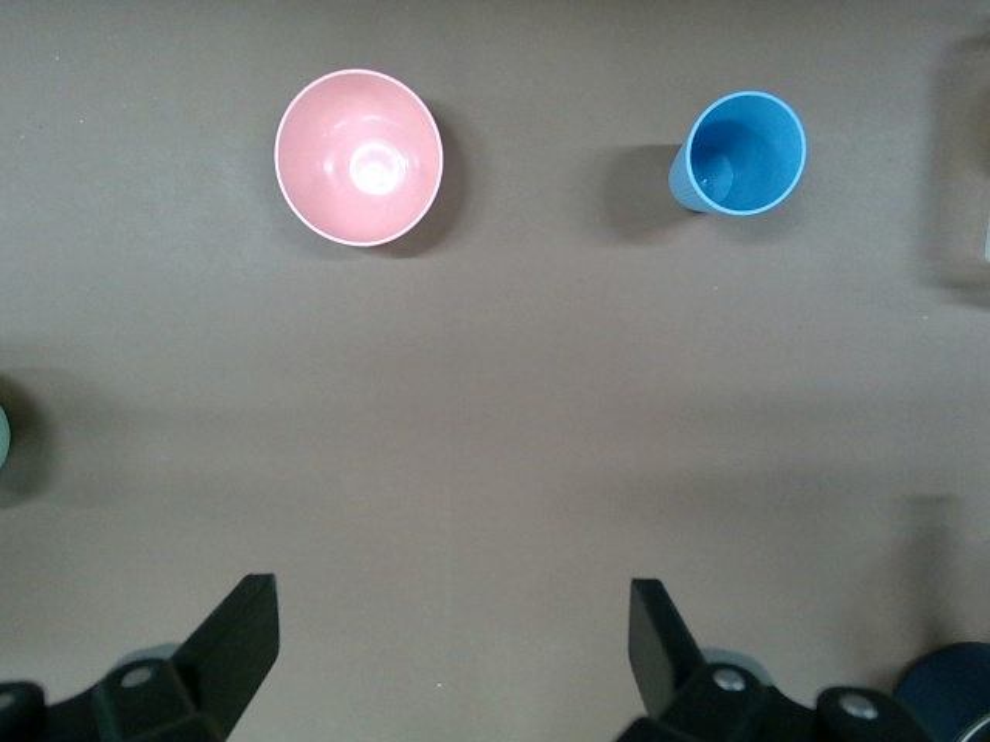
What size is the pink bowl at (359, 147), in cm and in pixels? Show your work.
Real size ≈ 13.6 cm
Edges: (297, 95), (420, 219)
Size in the image = √((420 - 297)² + (219 - 95)²) = 175 px
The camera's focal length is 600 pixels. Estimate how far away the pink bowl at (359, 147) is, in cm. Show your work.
Depth = focal length · real size / size in the image = 600 · 13.6 / 175 = 46.6 cm
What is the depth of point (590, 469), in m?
0.561
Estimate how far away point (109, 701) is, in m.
0.099
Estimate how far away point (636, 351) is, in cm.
54.2
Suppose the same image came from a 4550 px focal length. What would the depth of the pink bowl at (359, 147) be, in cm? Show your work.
Depth = focal length · real size / size in the image = 4550 · 13.6 / 175 = 353.6 cm
